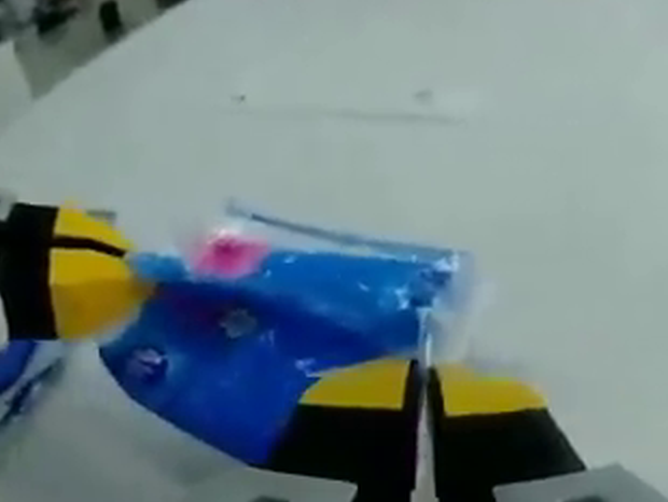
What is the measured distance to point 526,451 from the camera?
0.226 feet

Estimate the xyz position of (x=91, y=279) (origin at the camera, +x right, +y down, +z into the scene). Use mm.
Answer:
(-85, 13, 144)

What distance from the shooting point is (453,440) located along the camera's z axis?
76 mm

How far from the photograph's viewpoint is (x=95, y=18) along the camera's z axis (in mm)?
4300

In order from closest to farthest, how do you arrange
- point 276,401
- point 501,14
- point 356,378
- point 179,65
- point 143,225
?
point 356,378
point 276,401
point 143,225
point 501,14
point 179,65

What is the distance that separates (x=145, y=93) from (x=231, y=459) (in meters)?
0.505

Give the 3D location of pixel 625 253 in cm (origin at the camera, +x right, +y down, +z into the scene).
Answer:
(16.4, 0.8, 22.4)

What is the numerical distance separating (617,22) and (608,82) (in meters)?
0.187

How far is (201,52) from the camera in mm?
623

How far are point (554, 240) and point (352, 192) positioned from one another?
141 mm

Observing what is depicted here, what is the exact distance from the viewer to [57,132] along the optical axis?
1.777 feet

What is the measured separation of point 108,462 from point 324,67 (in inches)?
17.20

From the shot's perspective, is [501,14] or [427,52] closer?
[427,52]

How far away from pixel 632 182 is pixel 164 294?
0.936ft

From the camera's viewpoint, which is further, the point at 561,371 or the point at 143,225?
the point at 143,225

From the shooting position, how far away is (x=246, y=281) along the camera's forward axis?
6.72 inches

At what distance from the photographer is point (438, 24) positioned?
51.8 centimetres

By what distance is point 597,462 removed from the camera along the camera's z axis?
0.514 ft

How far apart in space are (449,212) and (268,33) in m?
0.476

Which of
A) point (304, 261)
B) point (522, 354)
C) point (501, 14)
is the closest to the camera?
point (304, 261)

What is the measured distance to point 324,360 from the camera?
15.3 cm

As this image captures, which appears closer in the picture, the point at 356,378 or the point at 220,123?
the point at 356,378

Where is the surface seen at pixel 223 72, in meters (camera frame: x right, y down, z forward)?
(-0.149, -0.220, 0.541)
